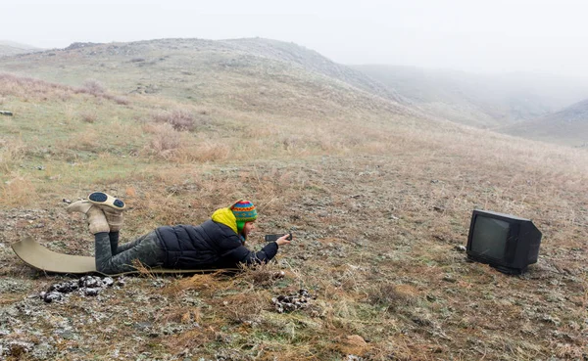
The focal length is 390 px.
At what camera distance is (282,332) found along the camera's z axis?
3211mm

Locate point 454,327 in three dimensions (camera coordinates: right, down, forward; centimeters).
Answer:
(152, 139, 373)

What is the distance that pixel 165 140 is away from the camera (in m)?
11.1

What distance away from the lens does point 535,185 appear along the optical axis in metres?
11.2

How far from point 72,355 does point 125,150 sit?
8.70 m

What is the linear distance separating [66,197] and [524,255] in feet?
23.2

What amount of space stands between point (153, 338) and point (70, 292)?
1132 mm

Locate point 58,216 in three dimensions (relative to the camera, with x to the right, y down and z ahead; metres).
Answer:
(-3.45, 0.53, 5.74)

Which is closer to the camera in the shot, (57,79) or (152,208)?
(152,208)

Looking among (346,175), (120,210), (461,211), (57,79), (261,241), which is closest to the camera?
(120,210)

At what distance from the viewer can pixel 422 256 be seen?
222 inches

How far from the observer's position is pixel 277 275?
168 inches

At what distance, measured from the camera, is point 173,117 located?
14523 millimetres

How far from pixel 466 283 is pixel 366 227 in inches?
82.3

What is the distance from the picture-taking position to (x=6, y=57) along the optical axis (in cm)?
3872

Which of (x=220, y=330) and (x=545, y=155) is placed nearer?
(x=220, y=330)

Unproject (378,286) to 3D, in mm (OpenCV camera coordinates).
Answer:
(942, 1176, 4363)

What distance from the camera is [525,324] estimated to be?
3869 millimetres

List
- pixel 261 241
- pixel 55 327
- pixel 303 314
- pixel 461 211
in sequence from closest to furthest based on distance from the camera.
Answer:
pixel 55 327, pixel 303 314, pixel 261 241, pixel 461 211

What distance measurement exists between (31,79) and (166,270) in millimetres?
19942

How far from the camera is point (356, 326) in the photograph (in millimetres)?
3400

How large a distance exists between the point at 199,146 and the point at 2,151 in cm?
466

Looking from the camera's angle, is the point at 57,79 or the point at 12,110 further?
the point at 57,79
